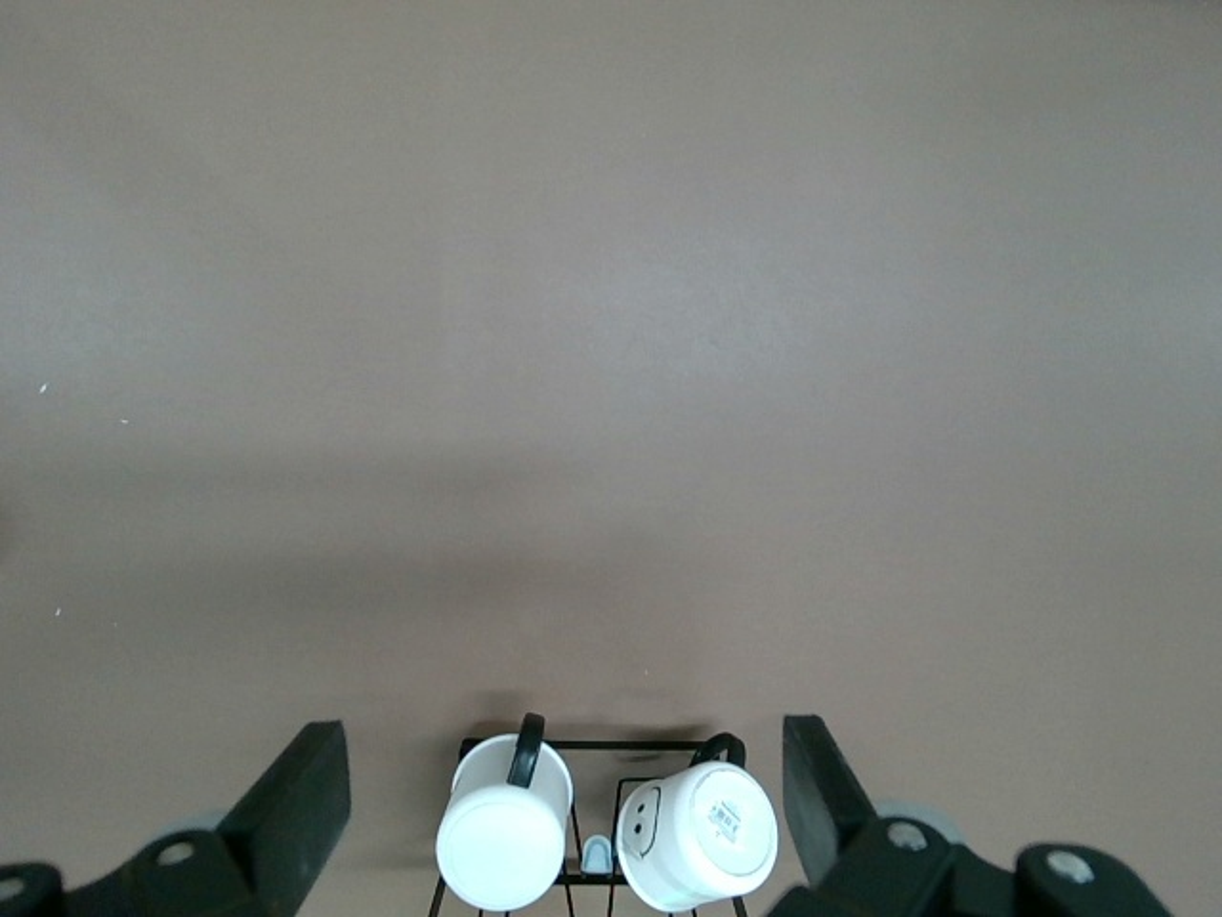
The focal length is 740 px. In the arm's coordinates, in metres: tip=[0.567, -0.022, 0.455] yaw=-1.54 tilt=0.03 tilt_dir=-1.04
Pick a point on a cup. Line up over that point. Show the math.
Cup: pixel (694, 830)
Going straight down, the gripper lands at: (582, 478)
Offset right in the picture ≈ 0.070 m
Offset up in the picture ≈ -0.209 m
Picture right, in the arm's axes = (cos(yaw), sin(yaw)) = (cos(-1.54), sin(-1.54)) = (0.031, -1.000)
Picture up, in the arm's axes = (-sin(yaw), cos(yaw)) = (1.000, 0.031)
Move = offset right × picture right + offset up × picture up = 0.070 × (0.031, -1.000) + (-0.209) × (1.000, 0.031) = (-0.207, -0.076) m
Target = tip + move = (0.567, -0.022) + (-0.207, -0.076) = (0.360, -0.098) m
Length of the move = √((-0.207)² + (-0.076)²) = 0.221 m
Lined up to begin with (within 0.02 m)? 0.221 ≥ 0.02, so no
